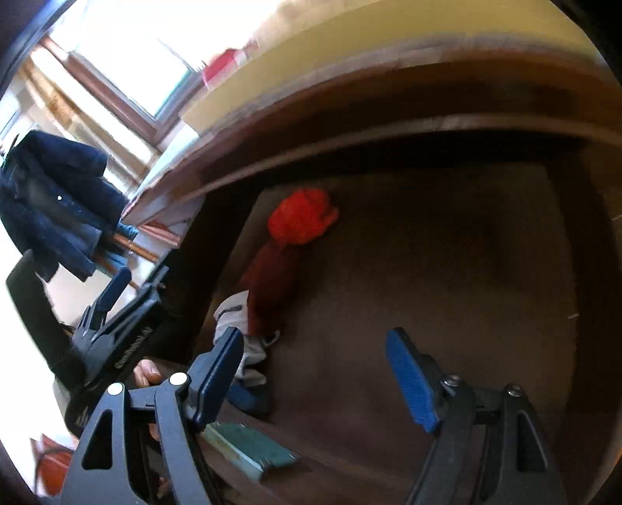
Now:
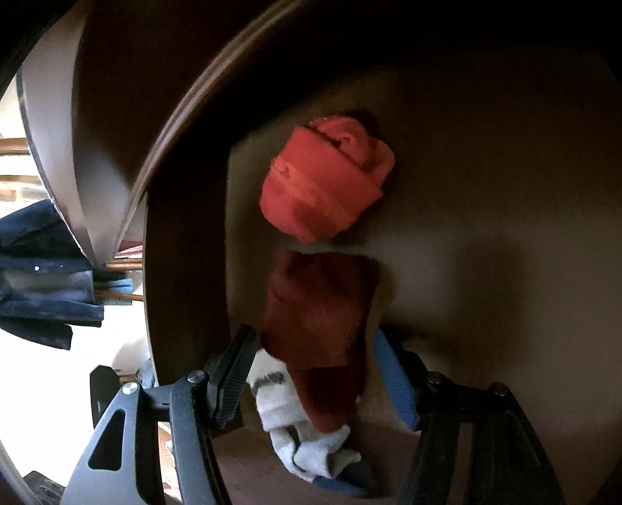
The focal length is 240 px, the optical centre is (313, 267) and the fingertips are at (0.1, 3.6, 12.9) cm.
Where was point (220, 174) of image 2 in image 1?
[251, 198]
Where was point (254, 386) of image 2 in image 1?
[220, 314]
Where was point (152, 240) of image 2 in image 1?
[193, 229]
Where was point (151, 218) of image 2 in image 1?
[198, 214]
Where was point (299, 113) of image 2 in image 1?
[306, 184]
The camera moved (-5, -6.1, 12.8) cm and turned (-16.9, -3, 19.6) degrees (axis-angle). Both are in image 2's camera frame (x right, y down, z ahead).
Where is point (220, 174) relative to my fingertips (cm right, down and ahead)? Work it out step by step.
Same point in image 1: (251, 198)
Lens distortion: too large to triangulate
Estimated depth: about 20.3 cm
Right of the camera: about -8.9 cm
Down from the camera: about -8.9 cm
Offset = (right, down, depth) - fingertips = (-8.9, -8.9, 20.3) - (0.1, 3.6, 12.9) = (-9.0, -12.5, 7.4) cm
Between the fingers? no
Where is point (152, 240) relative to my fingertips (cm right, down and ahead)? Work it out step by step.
Same point in image 1: (193, 229)
Lens distortion: too large to triangulate
Estimated depth: about 15.2 cm
Right of the camera: about -12.3 cm
Down from the camera: about -2.0 cm
Offset = (right, down, depth) - fingertips = (-12.3, -2.0, 15.2) - (0.1, 3.6, 12.9) = (-12.4, -5.6, 2.3) cm
Between the fingers? no
